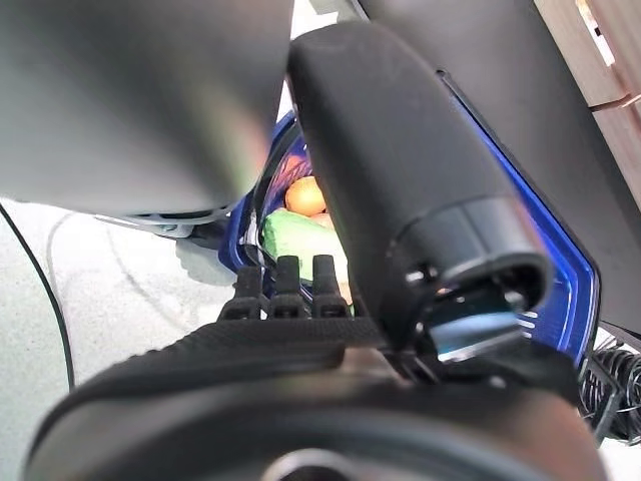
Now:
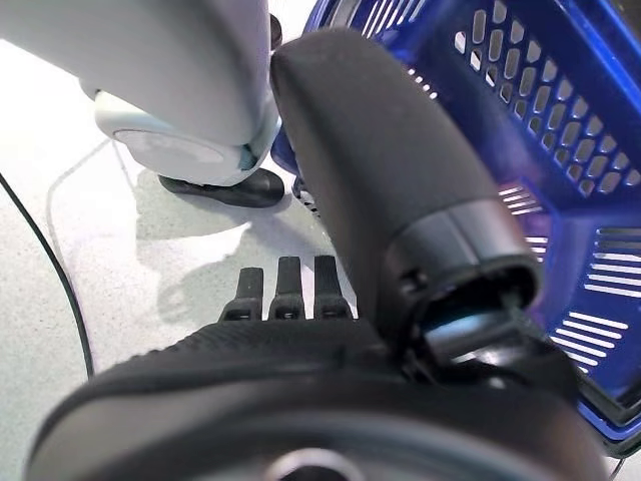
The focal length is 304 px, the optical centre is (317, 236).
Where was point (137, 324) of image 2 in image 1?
[115, 348]
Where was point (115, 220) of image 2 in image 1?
[103, 258]
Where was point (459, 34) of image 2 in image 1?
hidden
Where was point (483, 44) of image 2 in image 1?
hidden
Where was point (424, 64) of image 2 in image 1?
hidden
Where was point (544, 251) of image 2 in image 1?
hidden
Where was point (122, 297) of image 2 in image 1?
[104, 324]
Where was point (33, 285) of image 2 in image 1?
[28, 310]
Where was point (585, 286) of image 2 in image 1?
hidden
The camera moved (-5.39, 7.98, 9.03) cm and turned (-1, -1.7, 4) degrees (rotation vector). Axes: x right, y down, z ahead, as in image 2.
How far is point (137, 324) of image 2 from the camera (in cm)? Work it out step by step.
Same point in image 1: (115, 348)
Lens distortion: small
Corrected for the turn = (115, 348) rotated by (1, 1.7, -4) degrees = (137, 353)
Shift in y = 353 − 324 = 29 px
Pixels from centre = 353 − 236 = 117 px
Depth = (focal length × move down − pixels from centre × move ahead) ÷ shift = (304 × 7.98 − 117 × 9.03) ÷ 29 = (2425.92 − 1056.51) ÷ 29 = 1369.41 ÷ 29 = 47.2 cm
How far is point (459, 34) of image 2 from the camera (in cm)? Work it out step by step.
Same point in image 1: hidden, so can't triangulate
Depth ≈ 34.8 cm
